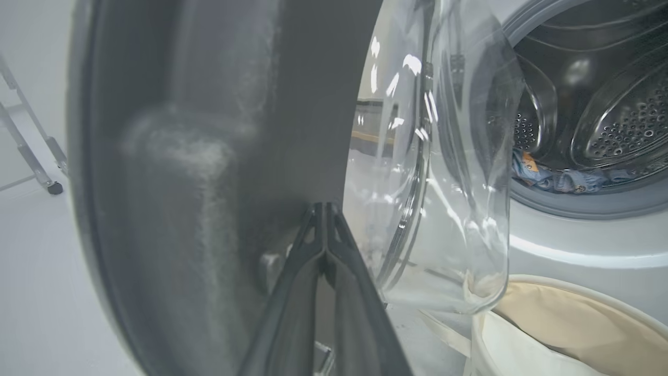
depth from camera for pixel (535, 65)
Answer in a sentence. -> Measured from the camera, pixel (535, 65) is 26.1 in away.
I need to know if pixel (527, 296) is closer than 8 in to the camera. (yes/no) -> No
From this vantage point, how far off is pixel (605, 162)? Answer in a sentence. -> From the viewpoint of this photo, pixel (605, 162) is 25.5 in away.
I wonder if pixel (540, 346) is further away from the camera than pixel (593, 201). (yes/no) -> Yes
Camera distance of pixel (572, 118)? Answer in a sentence. -> Pixel (572, 118) sits 26.2 in from the camera.
Estimate the true distance between pixel (527, 296) and pixel (605, 162). Answer in a sentence. -> The straight-line distance between pixel (527, 296) and pixel (605, 162) is 19.2 in.
For this image, determine the depth of pixel (566, 156). Answer in a sentence. -> Pixel (566, 156) sits 28.1 in from the camera.
